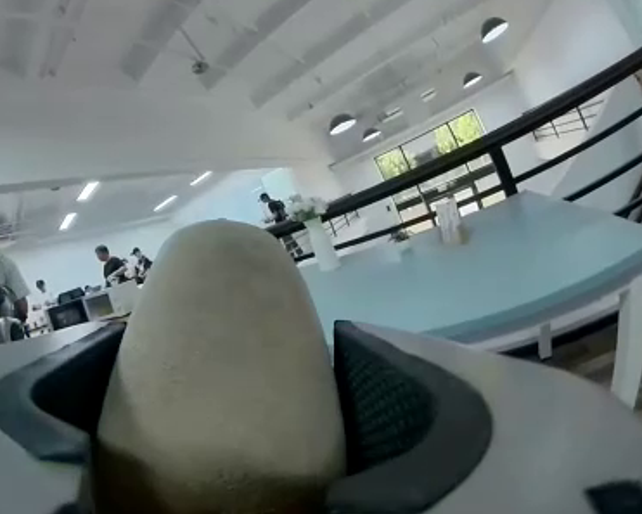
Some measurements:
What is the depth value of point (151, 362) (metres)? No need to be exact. Depth: 0.08 m.
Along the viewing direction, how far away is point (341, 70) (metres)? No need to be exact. 4.87 m from the camera.
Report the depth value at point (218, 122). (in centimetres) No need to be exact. Roughly 382 cm.
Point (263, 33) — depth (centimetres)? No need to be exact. 290 cm.
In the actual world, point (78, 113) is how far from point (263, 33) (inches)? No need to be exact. Looks like 112 in.
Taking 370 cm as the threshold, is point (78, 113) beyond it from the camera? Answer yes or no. no
